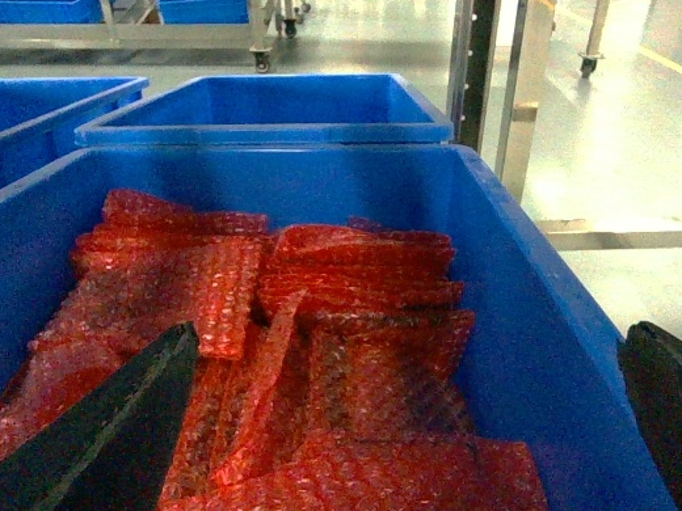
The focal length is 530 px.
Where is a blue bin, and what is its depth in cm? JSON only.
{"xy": [235, 109], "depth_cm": 93.0}
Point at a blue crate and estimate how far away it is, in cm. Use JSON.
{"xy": [20, 136], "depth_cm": 54.2}
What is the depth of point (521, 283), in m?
0.278
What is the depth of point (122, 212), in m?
0.438
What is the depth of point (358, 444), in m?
0.245
